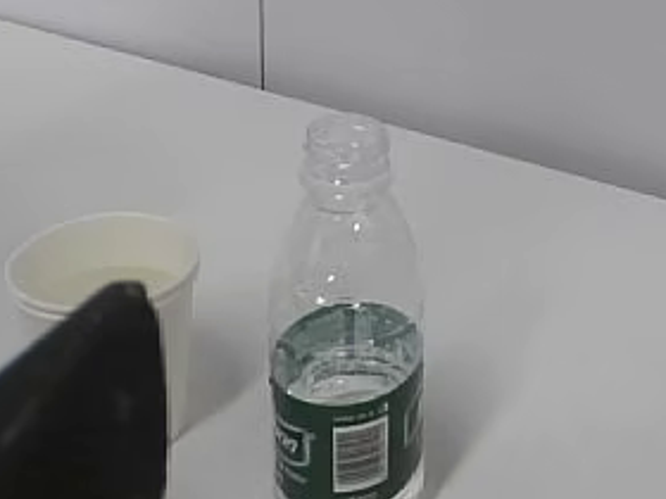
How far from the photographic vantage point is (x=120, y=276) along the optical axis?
533 mm

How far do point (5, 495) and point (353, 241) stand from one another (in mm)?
334

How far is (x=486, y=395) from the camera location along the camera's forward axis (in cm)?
55.7

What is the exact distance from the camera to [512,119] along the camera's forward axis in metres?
0.75

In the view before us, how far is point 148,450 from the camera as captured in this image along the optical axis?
120 millimetres

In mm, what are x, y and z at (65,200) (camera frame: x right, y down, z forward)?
(-157, -31, 725)

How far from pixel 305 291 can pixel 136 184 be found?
33.4 centimetres

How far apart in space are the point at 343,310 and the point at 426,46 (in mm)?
373

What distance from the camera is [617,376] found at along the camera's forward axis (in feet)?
1.85

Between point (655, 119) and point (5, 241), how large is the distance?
384 mm

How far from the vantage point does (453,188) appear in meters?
0.72

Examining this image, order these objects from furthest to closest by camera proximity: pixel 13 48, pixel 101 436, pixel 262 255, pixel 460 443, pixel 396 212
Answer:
1. pixel 13 48
2. pixel 262 255
3. pixel 460 443
4. pixel 396 212
5. pixel 101 436

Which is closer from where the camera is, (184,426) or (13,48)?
(184,426)

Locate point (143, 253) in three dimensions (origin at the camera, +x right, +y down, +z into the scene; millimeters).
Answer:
(-82, 1, 530)

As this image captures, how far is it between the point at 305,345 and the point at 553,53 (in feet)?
1.15

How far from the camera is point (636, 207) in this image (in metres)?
0.69

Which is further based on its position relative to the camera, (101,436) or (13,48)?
(13,48)

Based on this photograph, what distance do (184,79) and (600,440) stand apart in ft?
1.50

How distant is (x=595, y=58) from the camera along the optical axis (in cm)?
69.7

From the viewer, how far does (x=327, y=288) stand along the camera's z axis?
1.395 feet

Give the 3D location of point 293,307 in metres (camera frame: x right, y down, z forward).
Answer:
(-0.014, 0.021, 0.432)

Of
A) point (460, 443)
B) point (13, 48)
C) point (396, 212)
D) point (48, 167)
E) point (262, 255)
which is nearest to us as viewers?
point (396, 212)

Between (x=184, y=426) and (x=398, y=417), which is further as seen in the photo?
(x=184, y=426)
